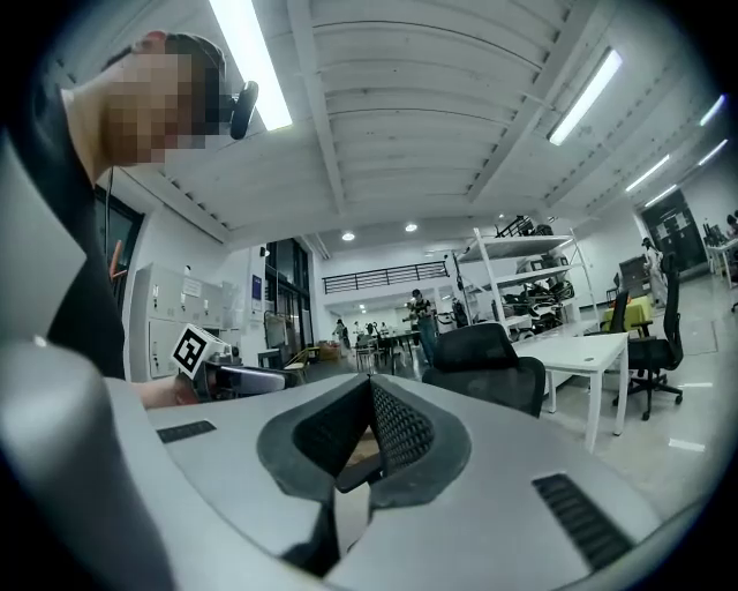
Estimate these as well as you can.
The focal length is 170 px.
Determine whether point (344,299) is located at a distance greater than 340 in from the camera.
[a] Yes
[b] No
b
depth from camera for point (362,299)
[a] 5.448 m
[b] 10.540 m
a
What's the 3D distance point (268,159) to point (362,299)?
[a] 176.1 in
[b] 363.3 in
a
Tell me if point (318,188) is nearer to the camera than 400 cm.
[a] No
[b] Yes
b
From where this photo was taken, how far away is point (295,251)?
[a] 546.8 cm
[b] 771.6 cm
a
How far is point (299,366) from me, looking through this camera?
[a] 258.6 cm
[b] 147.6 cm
a
